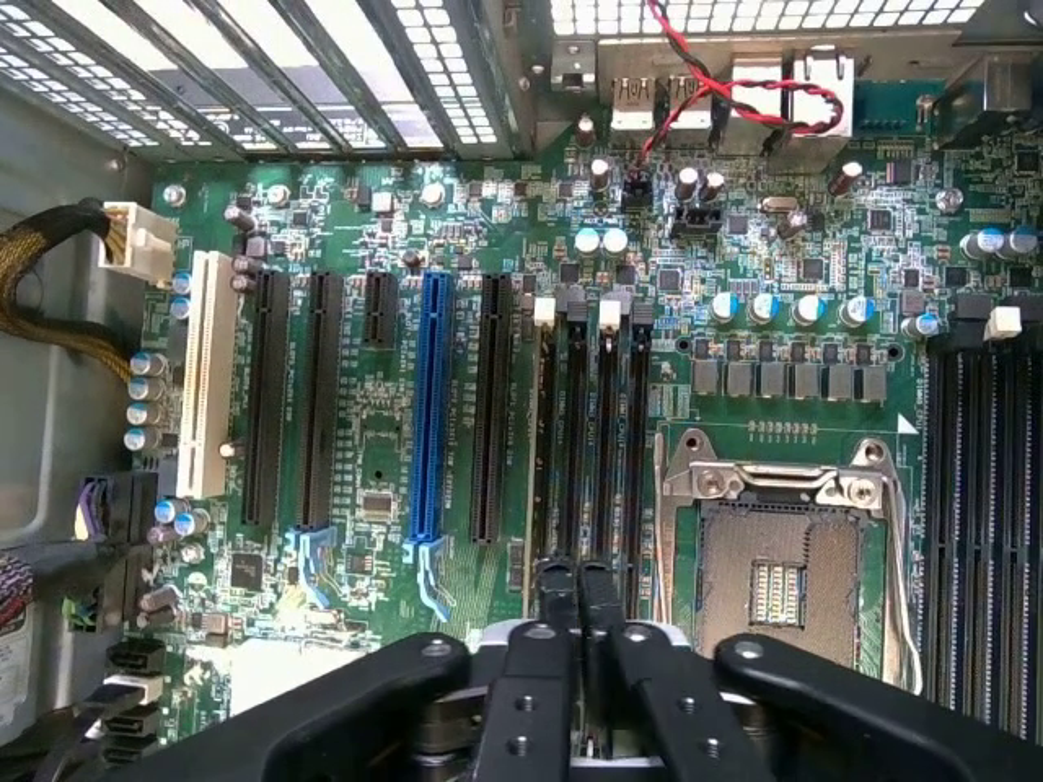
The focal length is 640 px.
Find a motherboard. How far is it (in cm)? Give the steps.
Pixel: (453, 375)
Endpoints: (132, 446), (930, 402)
Size in the image = √((930 - 132)² + (446 - 402)²) = 799 px
True size ≈ 27.2 cm
Depth = focal length · true size / size in the image = 640 · 27.2 / 799 = 21.8 cm
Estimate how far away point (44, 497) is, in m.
0.21
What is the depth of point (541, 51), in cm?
19.3
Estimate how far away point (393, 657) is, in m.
0.10
